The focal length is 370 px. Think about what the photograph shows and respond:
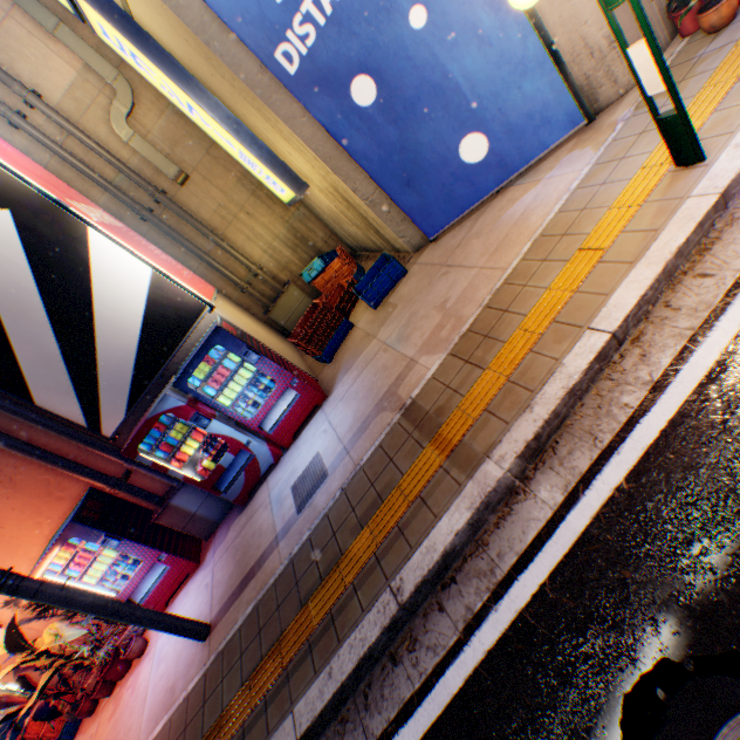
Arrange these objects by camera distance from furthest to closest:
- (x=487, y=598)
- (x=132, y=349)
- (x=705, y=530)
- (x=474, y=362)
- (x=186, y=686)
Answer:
1. (x=132, y=349)
2. (x=186, y=686)
3. (x=474, y=362)
4. (x=487, y=598)
5. (x=705, y=530)

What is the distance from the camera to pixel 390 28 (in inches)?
177

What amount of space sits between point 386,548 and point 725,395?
2794mm

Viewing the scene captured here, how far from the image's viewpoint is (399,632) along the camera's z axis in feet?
10.2

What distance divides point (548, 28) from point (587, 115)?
42.9 inches

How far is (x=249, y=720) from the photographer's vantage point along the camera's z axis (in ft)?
11.7

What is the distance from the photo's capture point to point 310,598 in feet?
12.6

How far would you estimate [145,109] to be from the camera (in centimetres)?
788

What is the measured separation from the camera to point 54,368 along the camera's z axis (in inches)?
215

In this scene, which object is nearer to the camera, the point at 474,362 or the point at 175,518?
the point at 474,362

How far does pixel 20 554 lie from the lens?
6214 mm

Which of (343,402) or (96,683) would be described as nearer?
(343,402)

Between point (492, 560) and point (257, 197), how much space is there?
912 centimetres

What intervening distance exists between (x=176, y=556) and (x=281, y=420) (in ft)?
9.31

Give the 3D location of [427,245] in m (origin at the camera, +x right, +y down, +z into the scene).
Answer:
(1.05, -2.26, 6.79)

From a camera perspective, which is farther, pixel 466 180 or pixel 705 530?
pixel 466 180

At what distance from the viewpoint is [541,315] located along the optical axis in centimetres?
364

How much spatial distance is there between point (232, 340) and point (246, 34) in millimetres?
3957

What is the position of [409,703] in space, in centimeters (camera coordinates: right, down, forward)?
(29, 245, 276)

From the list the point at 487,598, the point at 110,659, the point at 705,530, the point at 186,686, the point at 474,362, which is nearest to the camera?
the point at 705,530

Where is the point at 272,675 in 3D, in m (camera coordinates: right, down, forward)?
(-0.95, 2.98, 3.67)

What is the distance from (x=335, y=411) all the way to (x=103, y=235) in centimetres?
411

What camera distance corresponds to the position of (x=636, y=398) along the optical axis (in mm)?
2738
